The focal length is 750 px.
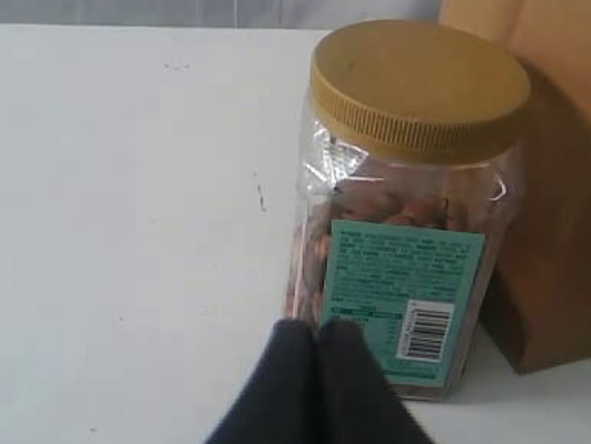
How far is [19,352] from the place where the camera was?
0.373 metres

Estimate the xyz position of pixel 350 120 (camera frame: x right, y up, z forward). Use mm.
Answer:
(19, 35, 259)

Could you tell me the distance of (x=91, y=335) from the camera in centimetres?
38.6

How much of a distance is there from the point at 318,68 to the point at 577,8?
0.109 metres

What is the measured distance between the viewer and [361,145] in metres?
0.263

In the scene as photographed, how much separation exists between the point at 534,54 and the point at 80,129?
33.8 centimetres

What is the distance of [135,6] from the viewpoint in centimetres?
77.4

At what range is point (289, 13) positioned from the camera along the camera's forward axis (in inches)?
30.69

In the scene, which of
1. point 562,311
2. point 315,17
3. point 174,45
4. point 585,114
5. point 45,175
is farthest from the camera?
point 315,17

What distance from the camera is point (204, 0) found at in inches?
30.32

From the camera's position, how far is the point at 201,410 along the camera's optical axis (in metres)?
0.354

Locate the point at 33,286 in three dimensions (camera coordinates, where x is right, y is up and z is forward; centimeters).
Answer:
(-14.0, -3.4, 41.1)

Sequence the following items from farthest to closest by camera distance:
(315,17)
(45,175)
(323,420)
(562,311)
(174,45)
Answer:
(315,17)
(174,45)
(45,175)
(562,311)
(323,420)

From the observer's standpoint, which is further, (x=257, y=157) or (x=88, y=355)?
(x=257, y=157)

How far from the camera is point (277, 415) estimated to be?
0.088 m

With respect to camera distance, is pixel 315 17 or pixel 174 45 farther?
pixel 315 17

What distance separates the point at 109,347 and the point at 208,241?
0.095 meters

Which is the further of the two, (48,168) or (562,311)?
(48,168)

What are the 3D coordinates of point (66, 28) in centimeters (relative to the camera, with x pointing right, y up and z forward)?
(-20.7, 17.6, 68.1)

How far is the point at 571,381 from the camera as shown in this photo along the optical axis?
0.385 m

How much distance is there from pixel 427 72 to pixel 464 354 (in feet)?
0.435

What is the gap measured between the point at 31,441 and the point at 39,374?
3.8 centimetres

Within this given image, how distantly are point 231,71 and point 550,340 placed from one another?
1.215 feet
